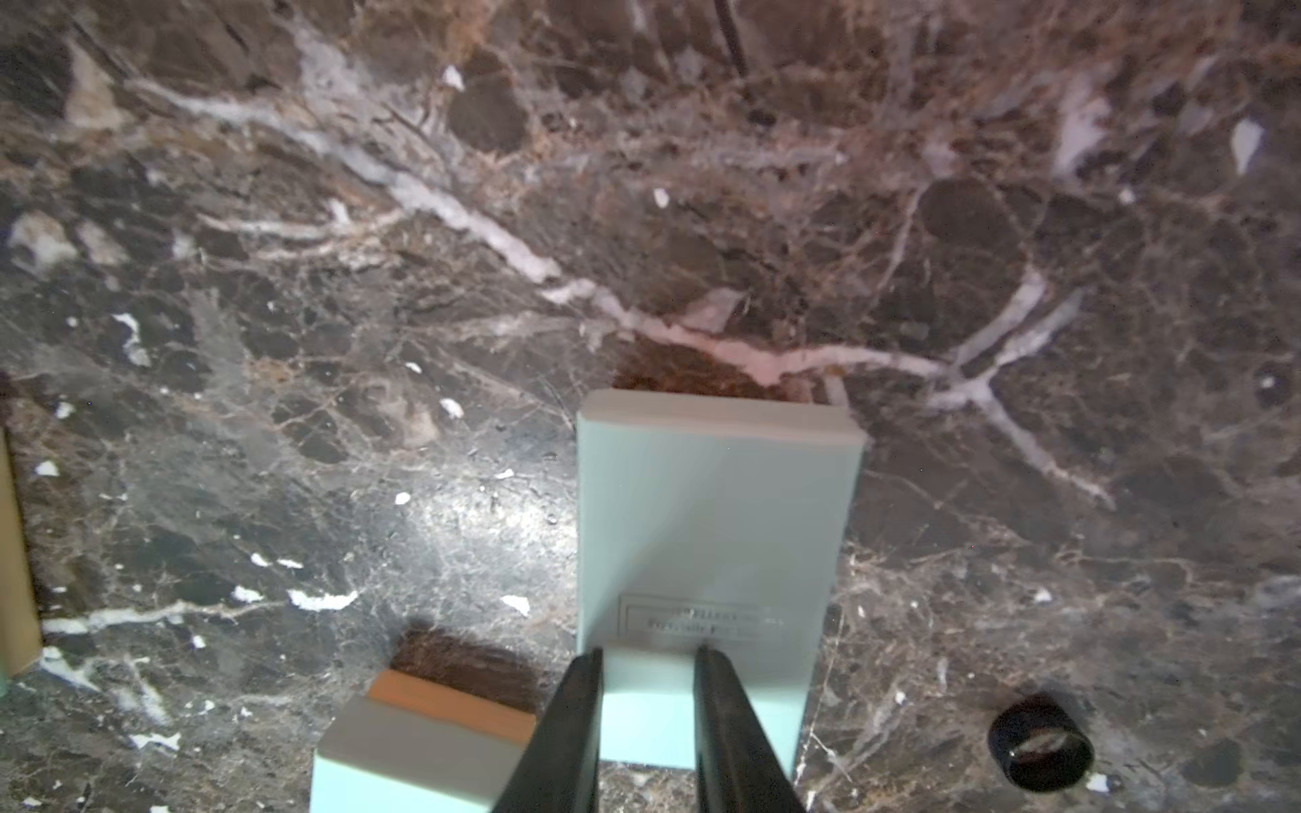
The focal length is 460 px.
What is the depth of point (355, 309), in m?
0.107
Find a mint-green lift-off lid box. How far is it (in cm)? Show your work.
Location: (715, 484)
Edge pixels: (578, 573), (829, 592)
Size in pixels = sqrt((829 - 578)^2 + (592 - 573)^2) = 252 px
True size: about 4.8 cm
Distance from the camera = focal length * true size / size in pixels = 460 * 4.8 / 252 = 8.8 cm
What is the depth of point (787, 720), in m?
0.097
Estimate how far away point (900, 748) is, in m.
0.136
